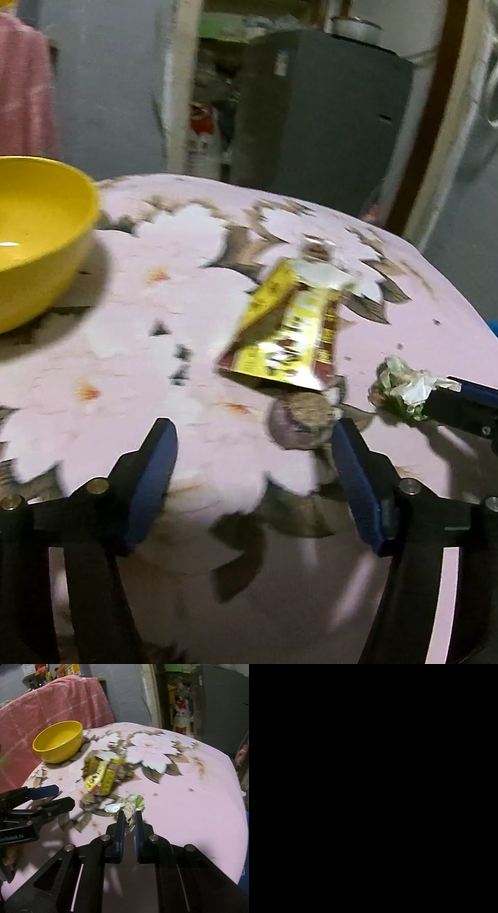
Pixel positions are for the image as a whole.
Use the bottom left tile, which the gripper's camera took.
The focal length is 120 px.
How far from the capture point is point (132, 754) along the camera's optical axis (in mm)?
206

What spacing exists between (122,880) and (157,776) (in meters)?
0.14

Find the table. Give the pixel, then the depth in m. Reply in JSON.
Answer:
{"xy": [198, 798], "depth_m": 0.130}

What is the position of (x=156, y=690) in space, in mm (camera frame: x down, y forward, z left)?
(-502, 430, -159)

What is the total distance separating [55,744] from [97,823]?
11.18 inches

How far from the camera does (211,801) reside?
12.2cm

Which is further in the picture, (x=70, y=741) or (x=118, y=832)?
(x=70, y=741)

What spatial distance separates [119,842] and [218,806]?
0.13 meters

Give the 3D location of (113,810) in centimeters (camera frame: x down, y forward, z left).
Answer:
(2.5, 13.3, 1.3)

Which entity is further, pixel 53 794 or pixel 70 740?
pixel 70 740

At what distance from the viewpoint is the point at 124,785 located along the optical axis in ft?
0.59

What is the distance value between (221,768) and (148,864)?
0.19 meters

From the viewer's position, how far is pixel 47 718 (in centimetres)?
26.2

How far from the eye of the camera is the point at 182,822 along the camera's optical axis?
0.12 meters

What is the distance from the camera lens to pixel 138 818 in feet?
0.34

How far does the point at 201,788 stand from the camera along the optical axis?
13.7 cm

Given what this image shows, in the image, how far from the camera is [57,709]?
0.28 meters

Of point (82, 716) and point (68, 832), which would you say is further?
point (82, 716)
